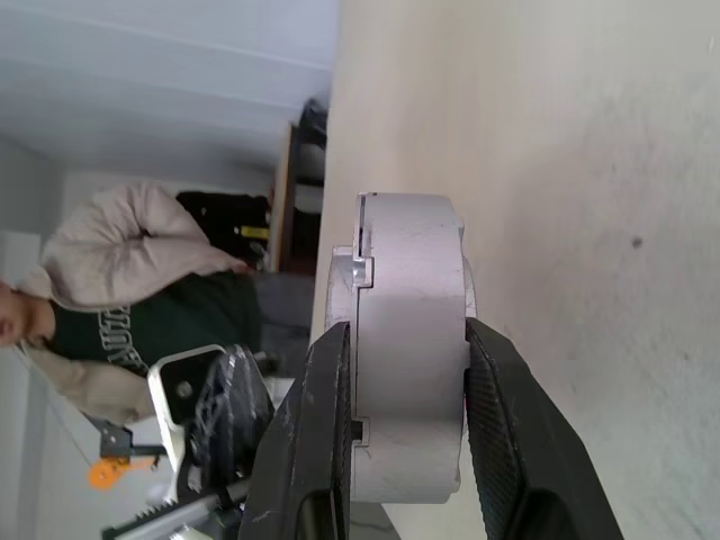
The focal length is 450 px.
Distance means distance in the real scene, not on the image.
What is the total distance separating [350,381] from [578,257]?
11.2cm

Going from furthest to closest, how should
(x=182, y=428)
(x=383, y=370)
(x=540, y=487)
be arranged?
(x=182, y=428) > (x=383, y=370) > (x=540, y=487)

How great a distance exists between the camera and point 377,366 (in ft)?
0.301

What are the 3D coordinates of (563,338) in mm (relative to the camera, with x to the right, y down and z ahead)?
(77, 27, 163)

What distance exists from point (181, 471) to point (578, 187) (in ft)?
0.710

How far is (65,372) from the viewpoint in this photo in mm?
1129

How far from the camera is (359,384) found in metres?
0.092

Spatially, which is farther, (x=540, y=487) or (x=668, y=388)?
(x=668, y=388)

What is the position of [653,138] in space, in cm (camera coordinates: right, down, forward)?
(8.8, -3.8, 12.9)

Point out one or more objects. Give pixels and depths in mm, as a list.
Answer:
- closed motor housing [405, 349]: 92 mm

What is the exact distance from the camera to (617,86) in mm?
142

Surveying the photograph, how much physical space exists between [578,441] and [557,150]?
132 millimetres

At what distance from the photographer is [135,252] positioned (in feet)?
3.713

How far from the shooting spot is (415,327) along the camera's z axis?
92mm

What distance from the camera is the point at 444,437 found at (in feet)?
0.304

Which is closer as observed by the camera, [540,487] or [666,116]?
[540,487]

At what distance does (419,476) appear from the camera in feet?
0.314

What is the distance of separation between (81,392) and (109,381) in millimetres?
84
